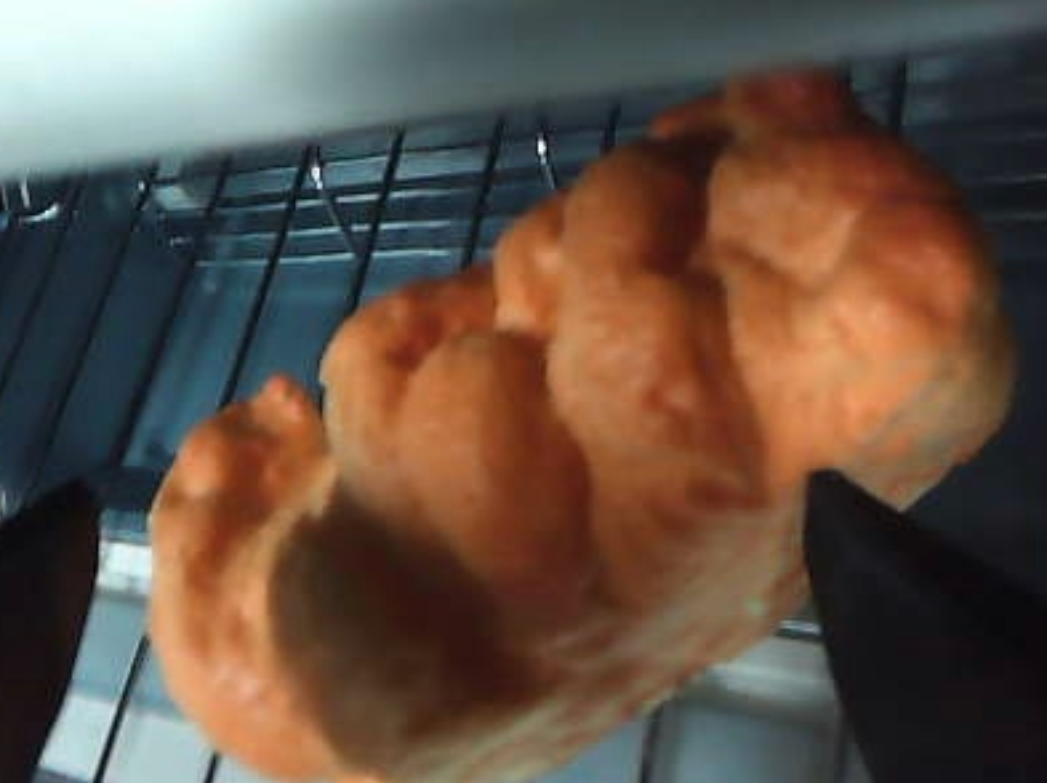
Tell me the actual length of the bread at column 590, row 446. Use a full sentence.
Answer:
In real life, the bread at column 590, row 446 is about 3.9 inches long.
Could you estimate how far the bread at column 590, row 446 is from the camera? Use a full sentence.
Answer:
The estimated depth of the bread at column 590, row 446 from the camera is 4.8 inches.
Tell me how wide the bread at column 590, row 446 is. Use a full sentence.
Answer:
For the bread at column 590, row 446, the width is 2.1 inches.
